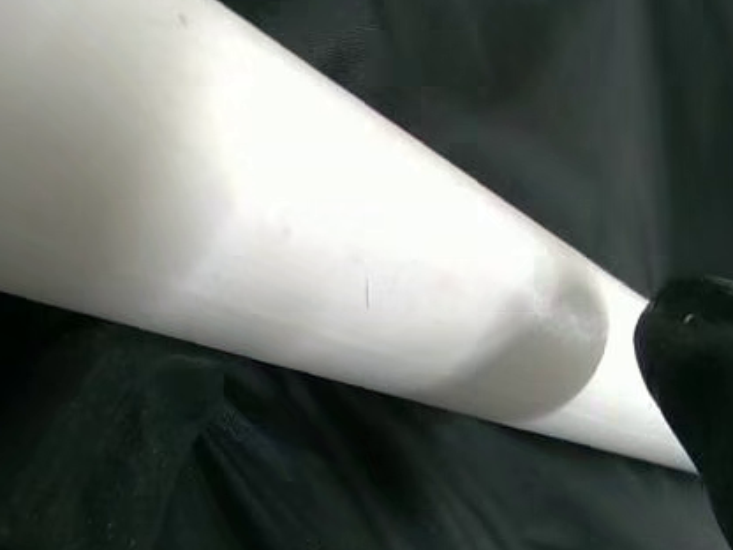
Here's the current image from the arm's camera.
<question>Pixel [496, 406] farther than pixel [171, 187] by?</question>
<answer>About 0.045 m.</answer>
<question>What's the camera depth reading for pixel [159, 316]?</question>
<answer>It's roughly 0.075 m from the lens.</answer>
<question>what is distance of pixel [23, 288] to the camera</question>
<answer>Pixel [23, 288] sits about 0.069 m away.</answer>
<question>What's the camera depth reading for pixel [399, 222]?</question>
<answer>Roughly 0.082 m.</answer>
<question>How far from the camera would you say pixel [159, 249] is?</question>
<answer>Looks like 0.068 m.</answer>
